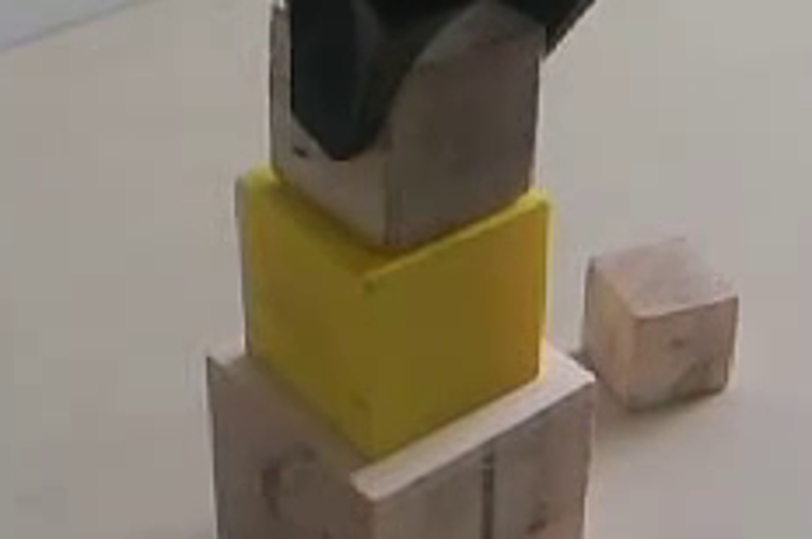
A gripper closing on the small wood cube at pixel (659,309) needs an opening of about 5.2 cm.
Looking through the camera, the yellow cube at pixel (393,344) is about 43.3 cm away.
